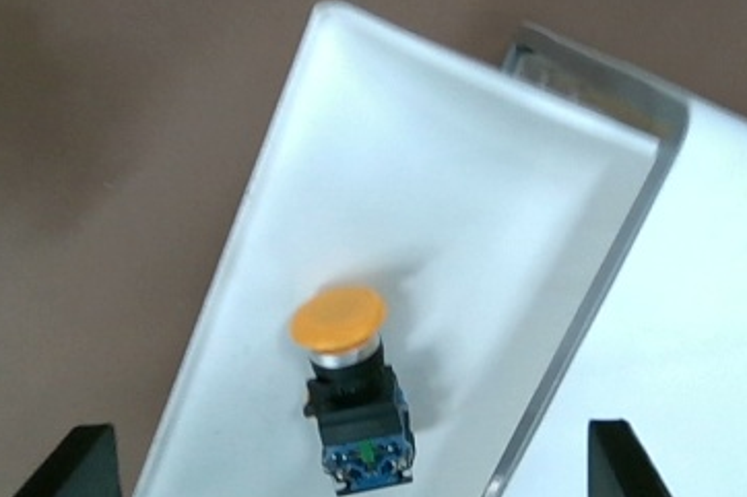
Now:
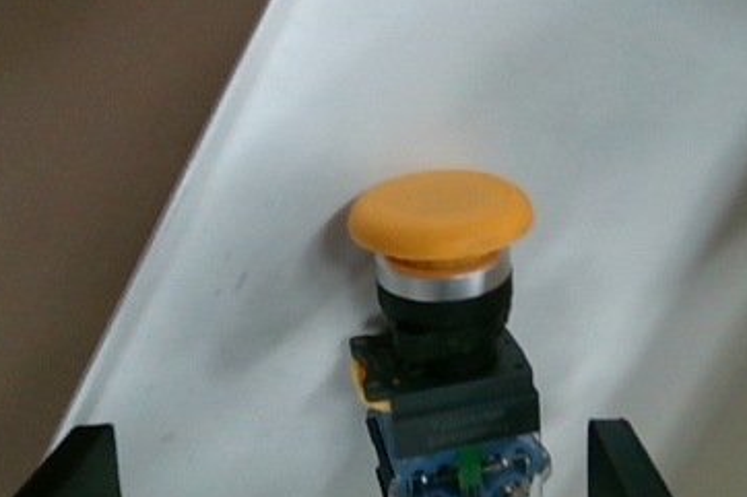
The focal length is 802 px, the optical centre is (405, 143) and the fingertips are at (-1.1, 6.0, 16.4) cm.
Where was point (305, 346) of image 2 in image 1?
[285, 385]
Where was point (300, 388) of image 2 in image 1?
[286, 407]
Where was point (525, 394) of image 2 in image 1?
[392, 413]
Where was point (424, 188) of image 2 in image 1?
[335, 302]
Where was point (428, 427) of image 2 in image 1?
[337, 431]
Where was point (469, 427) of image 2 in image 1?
[360, 431]
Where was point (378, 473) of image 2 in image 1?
[326, 453]
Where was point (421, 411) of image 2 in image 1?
[334, 422]
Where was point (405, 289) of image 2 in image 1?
[320, 362]
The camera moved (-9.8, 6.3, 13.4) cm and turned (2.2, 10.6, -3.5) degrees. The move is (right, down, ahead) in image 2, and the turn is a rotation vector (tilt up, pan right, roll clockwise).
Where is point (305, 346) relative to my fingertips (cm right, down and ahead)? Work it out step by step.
Same point in image 1: (285, 385)
Lens distortion: small
Corrected for the turn = (285, 385) rotated by (-2.2, -10.6, 3.5) degrees = (108, 419)
Parallax in x = 108 - 305 = -197 px
Pixels from centre = 108 - 405 = -297 px
Depth = (focal length × move right - pixels from centre × move ahead) / parallax = (802 × (-9.8) - (-297) × 13.4) / (-197) = (-7859.6 - (-3979.8)) / (-197) = -3879.8 / (-197) = 19.7 cm
Right of the camera = (x - centre x) × depth / focal length = (305 - 405) × 19.7 / 802 = -2.5 cm
Down from the camera = (y - centre y) × depth / focal length = (346 - 143) × 19.7 / 802 = 5.0 cm
Offset = (right, down, depth) - fingertips = (-2.5, 5.0, 19.7) - (-1.1, 6.0, 16.4) = (-1.4, -1.0, 3.3) cm
Between the fingers? no
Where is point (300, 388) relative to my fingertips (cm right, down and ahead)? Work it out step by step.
Same point in image 1: (286, 407)
Lens distortion: small
Corrected for the turn = (286, 407) rotated by (-2.2, -10.6, 3.5) degrees = (107, 443)
Parallax in x = 107 - 300 = -193 px
Pixels from centre = 107 - 405 = -298 px
Depth = (focal length × move right - pixels from centre × move ahead) / parallax = (802 × (-9.8) - (-298) × 13.4) / (-193) = (-7859.6 - (-3993.2)) / (-193) = -3866.4 / (-193) = 20.0 cm
Right of the camera = (x - centre x) × depth / focal length = (300 - 405) × 20.0 / 802 = -2.6 cm
Down from the camera = (y - centre y) × depth / focal length = (388 - 143) × 20.0 / 802 = 6.1 cm
Offset = (right, down, depth) - fingertips = (-2.6, 6.1, 20.0) - (-1.1, 6.0, 16.4) = (-1.5, 0.1, 3.6) cm
Between the fingers? no
